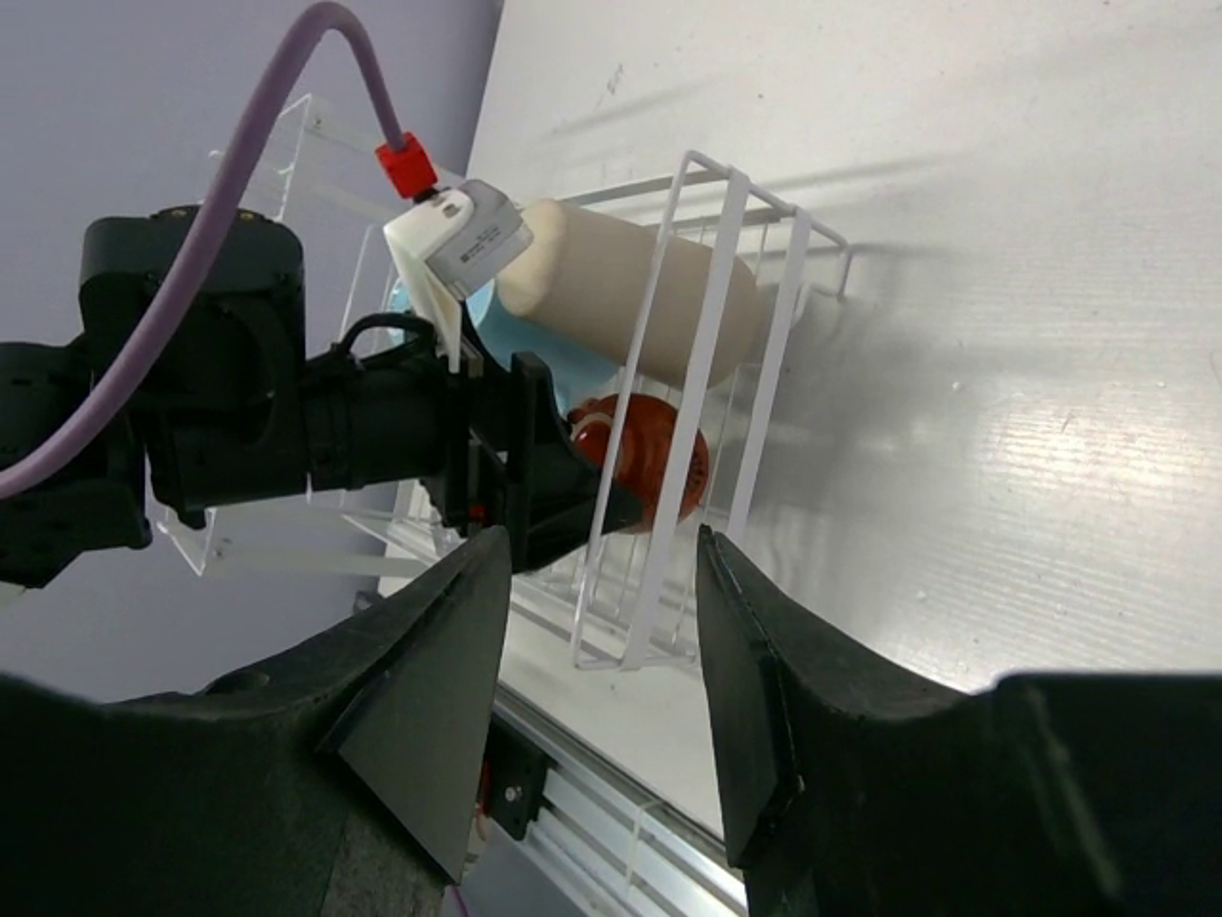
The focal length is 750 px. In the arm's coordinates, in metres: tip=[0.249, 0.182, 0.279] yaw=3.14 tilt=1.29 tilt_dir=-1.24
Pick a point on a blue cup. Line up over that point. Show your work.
Blue cup: at (579, 371)
Going straight down, the gripper lands at: (1089, 607)
Error right in the picture ≈ -0.267 m
Error up in the picture ≈ 0.169 m
Picture right, in the arm's axes = (cos(yaw), sin(yaw)) = (cos(3.14), sin(3.14)) = (-1.000, 0.002)
Picture up, in the arm's axes = (-sin(yaw), cos(yaw)) = (-0.002, -1.000)
Move = error right × picture right + error up × picture up = -0.267 × (-1.000, 0.002) + 0.169 × (-0.002, -1.000) = (0.267, -0.170) m
Goal = tip + move = (0.249, 0.182) + (0.267, -0.170) = (0.516, 0.012) m
Length of the move = √(0.267² + (-0.170)²) = 0.317 m
Lined up already (within 0.02 m)? 0.317 ≥ 0.02, so no
